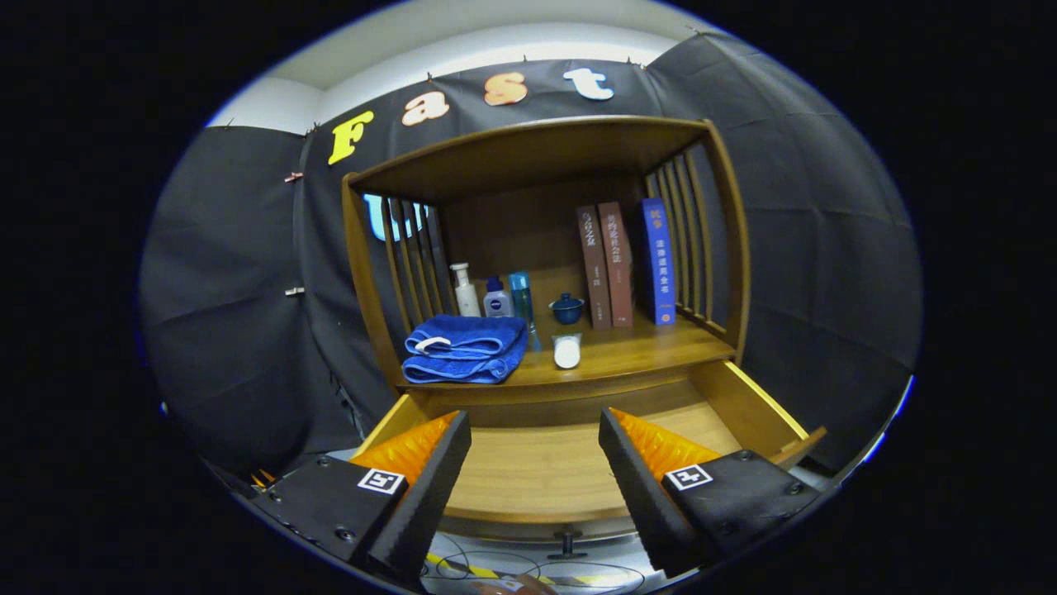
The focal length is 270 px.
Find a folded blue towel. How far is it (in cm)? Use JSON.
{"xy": [466, 349], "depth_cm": 38.4}
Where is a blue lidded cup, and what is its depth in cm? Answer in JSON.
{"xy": [568, 308], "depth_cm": 54.9}
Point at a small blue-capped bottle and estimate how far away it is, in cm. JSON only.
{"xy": [497, 299], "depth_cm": 57.1}
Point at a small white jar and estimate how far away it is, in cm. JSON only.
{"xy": [566, 350], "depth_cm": 37.7}
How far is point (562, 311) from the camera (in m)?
0.558
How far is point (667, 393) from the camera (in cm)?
43.5
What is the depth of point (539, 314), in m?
0.674
